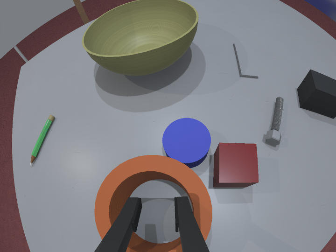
point-to-point distance the bowl near [141, 34]–the block near [318, 94] - 324 mm
the bowl near [141, 34] depth value - 302 mm
farther from lens, pixel [73, 194] or the hex key near [239, 65] - The hex key near [239, 65]
camera-nearest of the cube near [235, 165] and the pencil near [41, 138] - The cube
depth of pixel [58, 148] - 226 mm
